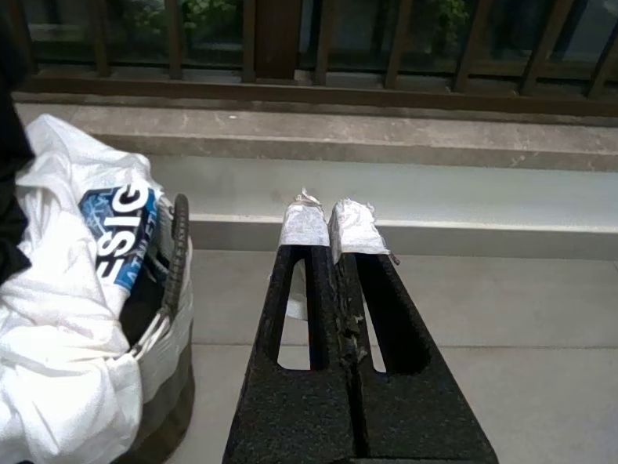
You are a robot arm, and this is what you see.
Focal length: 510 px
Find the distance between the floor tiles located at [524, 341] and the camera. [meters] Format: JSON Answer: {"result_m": 0.884}
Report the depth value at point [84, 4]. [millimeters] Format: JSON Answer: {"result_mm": 811}
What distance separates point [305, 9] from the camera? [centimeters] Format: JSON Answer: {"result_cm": 83.8}
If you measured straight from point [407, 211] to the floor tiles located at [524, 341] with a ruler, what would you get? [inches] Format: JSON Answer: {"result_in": 12.0}
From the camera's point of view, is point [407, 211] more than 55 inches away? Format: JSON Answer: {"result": false}
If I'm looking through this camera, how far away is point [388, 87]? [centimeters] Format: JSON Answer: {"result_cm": 88.6}
